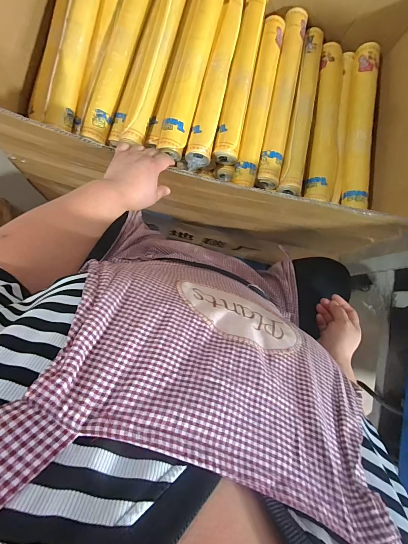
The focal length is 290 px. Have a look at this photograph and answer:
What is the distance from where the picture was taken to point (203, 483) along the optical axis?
0.518 feet

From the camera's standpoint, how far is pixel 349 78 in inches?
35.31

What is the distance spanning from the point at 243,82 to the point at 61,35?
460mm

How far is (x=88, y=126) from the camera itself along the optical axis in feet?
2.320

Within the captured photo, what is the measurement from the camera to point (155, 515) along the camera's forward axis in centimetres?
13.8

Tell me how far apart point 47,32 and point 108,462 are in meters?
0.994

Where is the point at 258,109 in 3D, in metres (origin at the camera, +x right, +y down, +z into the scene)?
(0.146, -0.437, 0.781)

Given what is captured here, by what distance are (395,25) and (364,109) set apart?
0.711 feet

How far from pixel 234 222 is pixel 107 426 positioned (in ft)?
2.125

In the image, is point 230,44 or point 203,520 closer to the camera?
point 203,520

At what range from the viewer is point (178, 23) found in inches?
28.45

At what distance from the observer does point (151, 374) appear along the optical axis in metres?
0.190

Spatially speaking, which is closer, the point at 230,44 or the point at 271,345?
the point at 271,345

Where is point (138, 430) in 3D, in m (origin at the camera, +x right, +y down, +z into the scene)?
(-0.036, 0.088, 0.162)

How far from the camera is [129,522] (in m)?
0.133

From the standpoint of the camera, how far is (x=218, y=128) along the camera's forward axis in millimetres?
734

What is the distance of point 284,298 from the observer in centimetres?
58.2

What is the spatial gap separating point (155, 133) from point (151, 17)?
0.942 ft

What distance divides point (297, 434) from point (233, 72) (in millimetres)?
849

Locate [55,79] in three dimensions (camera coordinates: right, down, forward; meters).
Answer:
(-0.354, -0.459, 0.693)

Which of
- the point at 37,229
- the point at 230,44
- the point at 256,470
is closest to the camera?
the point at 256,470

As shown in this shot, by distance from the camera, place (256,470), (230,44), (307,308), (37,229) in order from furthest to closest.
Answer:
(230,44) → (307,308) → (37,229) → (256,470)
